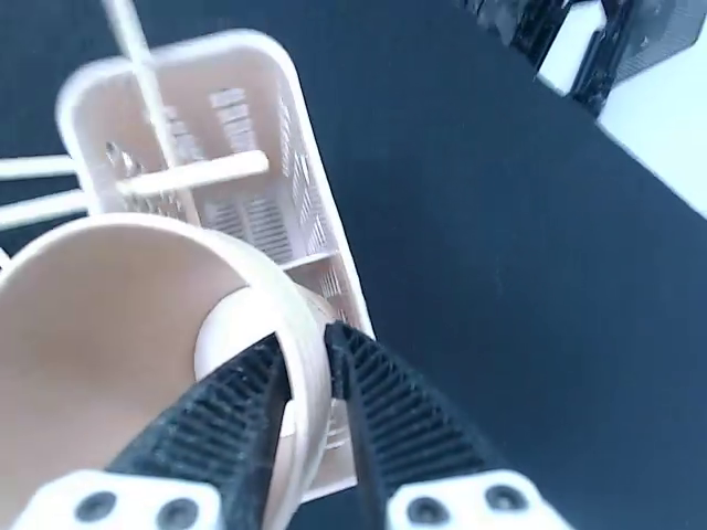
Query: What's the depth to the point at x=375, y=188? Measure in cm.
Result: 34.5 cm.
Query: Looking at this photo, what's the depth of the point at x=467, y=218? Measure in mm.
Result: 362 mm.
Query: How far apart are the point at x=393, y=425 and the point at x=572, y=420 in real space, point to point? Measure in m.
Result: 0.328 m.
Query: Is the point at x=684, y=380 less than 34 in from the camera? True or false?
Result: True.
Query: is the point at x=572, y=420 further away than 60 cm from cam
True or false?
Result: False.
